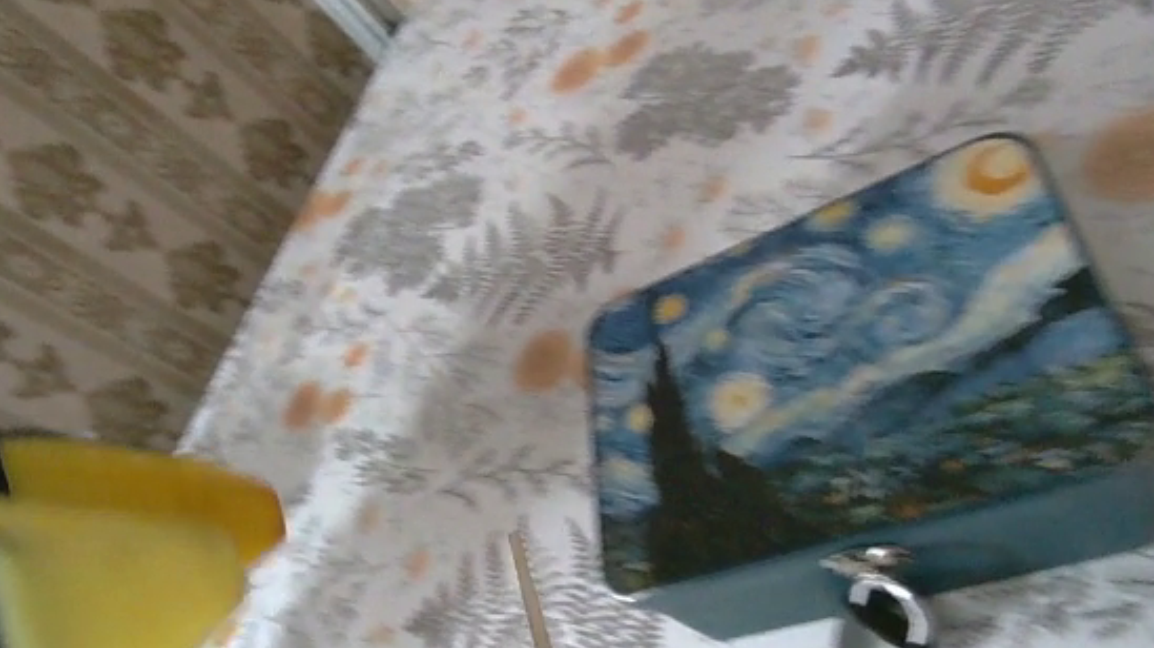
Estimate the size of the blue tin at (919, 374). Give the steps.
Physical size ≈ 17.4 cm
Opposite edges: (591, 450), (1126, 327)
Apparent size = √((1126 − 591)² + (450 − 327)²) = 549 px
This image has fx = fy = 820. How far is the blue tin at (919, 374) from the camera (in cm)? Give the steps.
Distance = focal length × physical size / apparent size = 820 × 17.4 / 549 = 26.0 cm
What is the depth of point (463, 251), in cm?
55.8
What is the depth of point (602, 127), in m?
0.530
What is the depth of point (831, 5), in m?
0.458
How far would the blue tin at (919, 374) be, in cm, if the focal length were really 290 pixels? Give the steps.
Distance = focal length × physical size / apparent size = 290 × 17.4 / 549 = 9.2 cm
